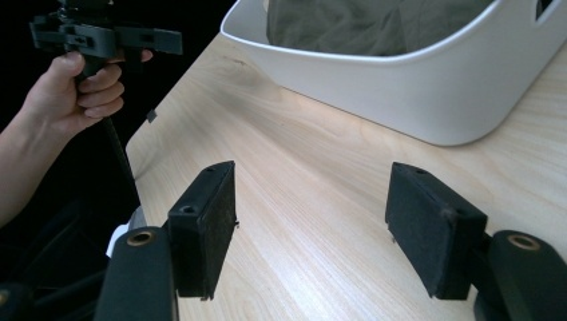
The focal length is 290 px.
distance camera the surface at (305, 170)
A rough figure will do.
about 0.26 m

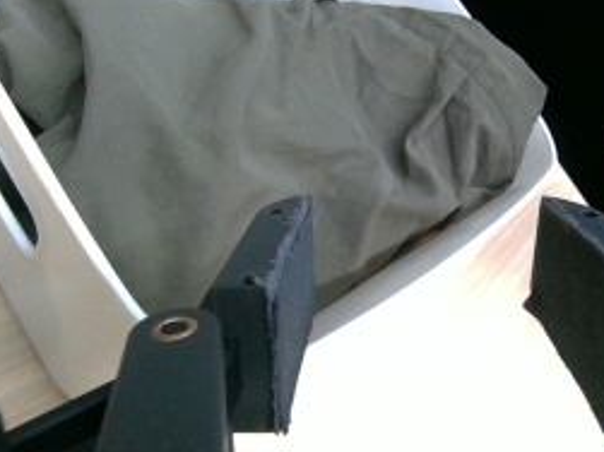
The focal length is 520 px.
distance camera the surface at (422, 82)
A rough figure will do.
about 0.28 m

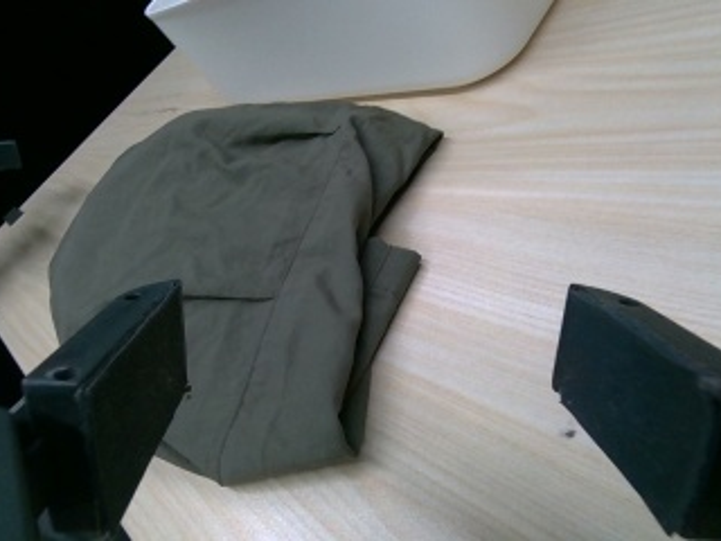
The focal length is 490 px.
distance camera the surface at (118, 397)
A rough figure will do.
about 0.07 m

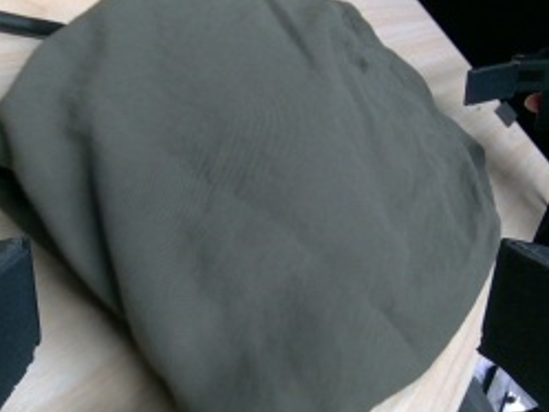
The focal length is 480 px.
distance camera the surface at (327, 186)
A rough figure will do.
about 0.17 m

